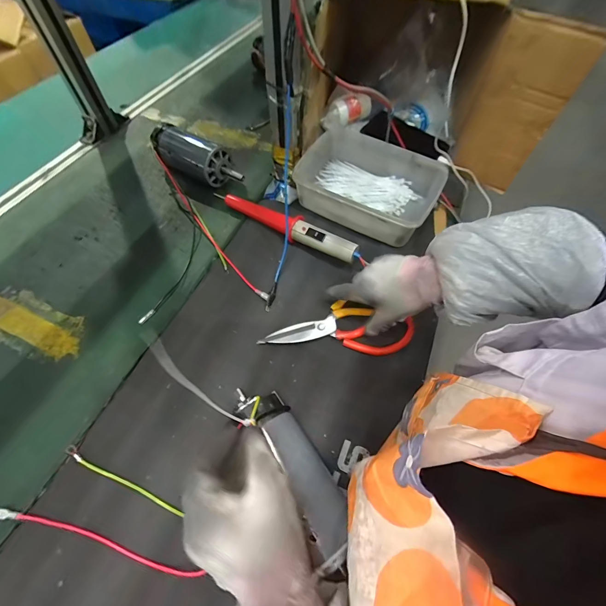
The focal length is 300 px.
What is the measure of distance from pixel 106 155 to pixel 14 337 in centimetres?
40.3

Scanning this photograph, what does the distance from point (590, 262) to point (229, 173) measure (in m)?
0.52

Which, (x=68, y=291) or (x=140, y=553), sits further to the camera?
(x=68, y=291)

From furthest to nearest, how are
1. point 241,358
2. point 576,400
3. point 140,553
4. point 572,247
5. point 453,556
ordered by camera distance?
1. point 241,358
2. point 140,553
3. point 572,247
4. point 576,400
5. point 453,556

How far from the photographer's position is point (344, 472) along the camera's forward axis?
0.33 metres

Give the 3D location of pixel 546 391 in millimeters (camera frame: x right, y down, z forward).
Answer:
(159, 57, 197)

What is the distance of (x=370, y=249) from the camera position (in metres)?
0.51

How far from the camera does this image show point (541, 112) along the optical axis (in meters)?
0.44

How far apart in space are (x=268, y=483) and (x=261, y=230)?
38.7cm

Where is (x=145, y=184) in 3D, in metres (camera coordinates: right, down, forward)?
(-0.300, -0.226, 0.580)

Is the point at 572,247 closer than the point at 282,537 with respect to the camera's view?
No

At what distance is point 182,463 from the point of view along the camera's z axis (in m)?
0.33

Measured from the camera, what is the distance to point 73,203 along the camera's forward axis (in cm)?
54.9

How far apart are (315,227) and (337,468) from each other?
32.5 cm

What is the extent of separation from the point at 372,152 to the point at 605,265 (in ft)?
1.25

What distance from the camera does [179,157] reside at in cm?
55.4

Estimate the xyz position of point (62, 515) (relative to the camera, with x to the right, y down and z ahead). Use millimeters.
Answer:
(-242, 214, 307)

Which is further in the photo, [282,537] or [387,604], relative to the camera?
[282,537]

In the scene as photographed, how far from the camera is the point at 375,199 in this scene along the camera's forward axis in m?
0.53

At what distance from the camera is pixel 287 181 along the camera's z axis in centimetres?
53.9

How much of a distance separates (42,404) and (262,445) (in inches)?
12.49

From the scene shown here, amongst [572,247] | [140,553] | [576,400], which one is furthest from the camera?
[140,553]

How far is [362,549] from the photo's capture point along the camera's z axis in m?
0.20
